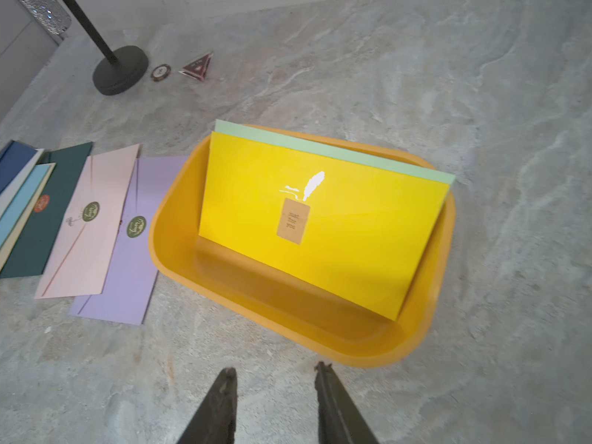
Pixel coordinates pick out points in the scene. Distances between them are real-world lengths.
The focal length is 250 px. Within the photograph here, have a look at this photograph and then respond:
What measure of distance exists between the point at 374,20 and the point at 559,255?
38.6 cm

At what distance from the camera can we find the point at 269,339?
9.20 inches

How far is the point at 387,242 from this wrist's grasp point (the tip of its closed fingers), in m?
0.150

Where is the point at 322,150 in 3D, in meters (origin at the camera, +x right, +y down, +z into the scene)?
(0.021, -0.055, 0.214)

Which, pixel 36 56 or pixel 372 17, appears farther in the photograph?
pixel 36 56

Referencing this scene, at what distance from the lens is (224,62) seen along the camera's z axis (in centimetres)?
44.4

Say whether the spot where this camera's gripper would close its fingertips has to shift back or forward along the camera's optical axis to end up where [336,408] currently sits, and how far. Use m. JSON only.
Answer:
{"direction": "back", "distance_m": 0.023}

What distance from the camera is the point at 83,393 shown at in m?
0.236

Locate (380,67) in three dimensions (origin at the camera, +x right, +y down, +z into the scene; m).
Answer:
(0.117, -0.202, 0.372)

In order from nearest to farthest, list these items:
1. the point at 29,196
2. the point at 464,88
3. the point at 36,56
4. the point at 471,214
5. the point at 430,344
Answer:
1. the point at 430,344
2. the point at 471,214
3. the point at 464,88
4. the point at 29,196
5. the point at 36,56

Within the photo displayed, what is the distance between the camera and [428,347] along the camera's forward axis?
0.216 metres

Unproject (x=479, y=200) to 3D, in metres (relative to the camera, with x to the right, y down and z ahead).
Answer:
(0.181, -0.019, 0.266)

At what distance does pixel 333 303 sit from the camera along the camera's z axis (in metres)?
0.240

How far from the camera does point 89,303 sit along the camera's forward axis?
0.915 ft

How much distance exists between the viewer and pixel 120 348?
0.251 meters

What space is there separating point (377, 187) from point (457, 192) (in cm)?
12.1

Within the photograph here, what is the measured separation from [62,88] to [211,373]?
2.141 feet

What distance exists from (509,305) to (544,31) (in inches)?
13.12

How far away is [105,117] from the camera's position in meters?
0.437

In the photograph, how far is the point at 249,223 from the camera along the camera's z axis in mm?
253

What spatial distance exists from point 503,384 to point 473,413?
32mm

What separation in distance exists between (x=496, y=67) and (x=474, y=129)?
9.7 cm

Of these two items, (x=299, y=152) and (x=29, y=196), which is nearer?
(x=299, y=152)

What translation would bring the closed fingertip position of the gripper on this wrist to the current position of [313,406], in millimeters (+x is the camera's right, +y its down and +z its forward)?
(22, 91, 114)

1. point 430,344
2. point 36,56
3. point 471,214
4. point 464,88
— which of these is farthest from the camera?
point 36,56

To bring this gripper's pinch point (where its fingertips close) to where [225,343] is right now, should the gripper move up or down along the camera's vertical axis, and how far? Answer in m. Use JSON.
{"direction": "down", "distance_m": 0.058}

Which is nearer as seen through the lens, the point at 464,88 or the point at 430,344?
the point at 430,344
